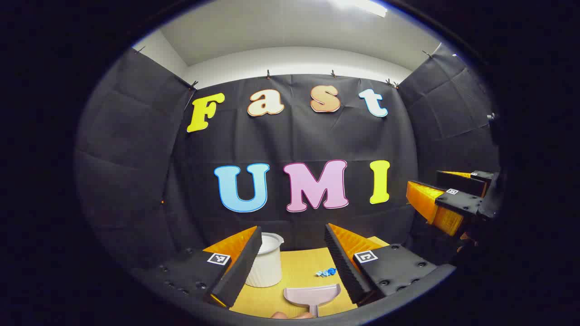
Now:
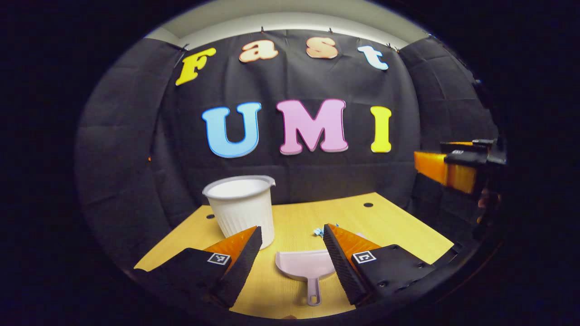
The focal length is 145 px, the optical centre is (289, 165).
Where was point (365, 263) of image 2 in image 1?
on the gripper
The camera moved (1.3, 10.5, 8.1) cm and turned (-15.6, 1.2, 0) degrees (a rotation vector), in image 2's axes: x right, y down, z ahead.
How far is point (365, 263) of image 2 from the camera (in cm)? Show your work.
Same point in image 1: it moves with the camera, so can't triangulate
Depth by eye ≈ 5.7 cm
